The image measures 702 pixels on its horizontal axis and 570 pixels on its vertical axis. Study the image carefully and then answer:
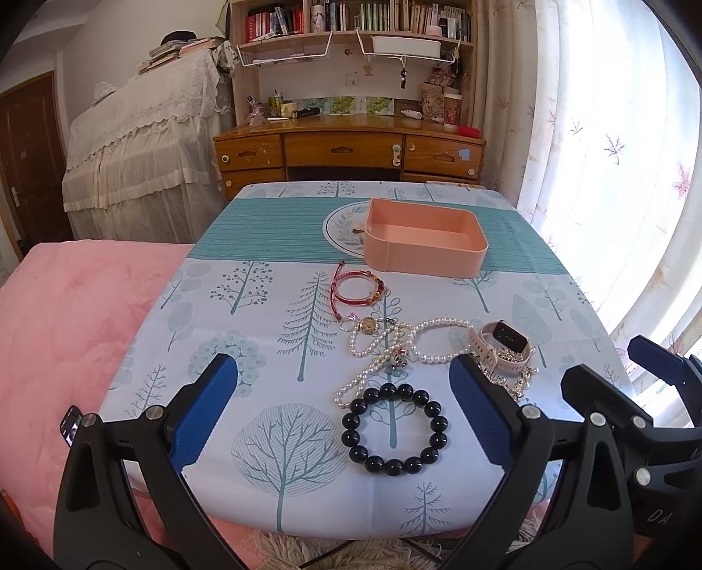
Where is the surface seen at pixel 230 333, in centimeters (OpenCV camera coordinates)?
(-13.0, 6.6, 28.5)

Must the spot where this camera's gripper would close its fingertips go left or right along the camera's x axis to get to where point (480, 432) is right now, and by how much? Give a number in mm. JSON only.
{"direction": "right", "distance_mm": 49}

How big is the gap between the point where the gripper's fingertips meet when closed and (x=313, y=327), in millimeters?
168

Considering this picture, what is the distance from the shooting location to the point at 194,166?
105.5 centimetres

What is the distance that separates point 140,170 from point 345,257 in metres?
1.318

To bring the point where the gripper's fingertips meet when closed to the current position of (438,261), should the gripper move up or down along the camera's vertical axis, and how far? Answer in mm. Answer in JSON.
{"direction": "up", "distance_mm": 54}

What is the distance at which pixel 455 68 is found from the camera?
40.36 inches

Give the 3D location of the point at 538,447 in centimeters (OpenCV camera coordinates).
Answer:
(5.3, 4.7, 4.8)

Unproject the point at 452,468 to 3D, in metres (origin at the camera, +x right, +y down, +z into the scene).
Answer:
(0.089, 0.159, 0.167)

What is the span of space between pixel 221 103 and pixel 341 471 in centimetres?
149.8

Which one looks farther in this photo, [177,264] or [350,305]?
[177,264]

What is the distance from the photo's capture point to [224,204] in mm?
1292

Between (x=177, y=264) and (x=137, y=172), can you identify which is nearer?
(x=177, y=264)

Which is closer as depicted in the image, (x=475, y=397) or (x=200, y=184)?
(x=475, y=397)

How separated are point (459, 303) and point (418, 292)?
5.4 cm

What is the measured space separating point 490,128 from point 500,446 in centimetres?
120.9

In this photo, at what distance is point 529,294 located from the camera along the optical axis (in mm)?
318

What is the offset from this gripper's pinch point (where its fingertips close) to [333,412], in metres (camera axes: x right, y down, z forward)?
(-0.010, 0.086, 0.086)

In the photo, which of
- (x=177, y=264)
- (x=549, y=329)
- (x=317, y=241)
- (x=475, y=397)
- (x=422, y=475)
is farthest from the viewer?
(x=177, y=264)

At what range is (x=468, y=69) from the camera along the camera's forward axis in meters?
0.932

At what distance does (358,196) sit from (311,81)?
119.6 centimetres

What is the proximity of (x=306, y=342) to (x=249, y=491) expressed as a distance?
0.163 metres

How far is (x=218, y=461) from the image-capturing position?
173mm

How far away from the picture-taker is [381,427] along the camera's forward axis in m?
0.204

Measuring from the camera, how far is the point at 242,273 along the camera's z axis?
366mm

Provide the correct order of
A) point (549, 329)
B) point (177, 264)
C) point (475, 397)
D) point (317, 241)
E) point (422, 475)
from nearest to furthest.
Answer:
point (475, 397) < point (422, 475) < point (549, 329) < point (317, 241) < point (177, 264)

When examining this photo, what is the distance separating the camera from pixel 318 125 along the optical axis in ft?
3.306
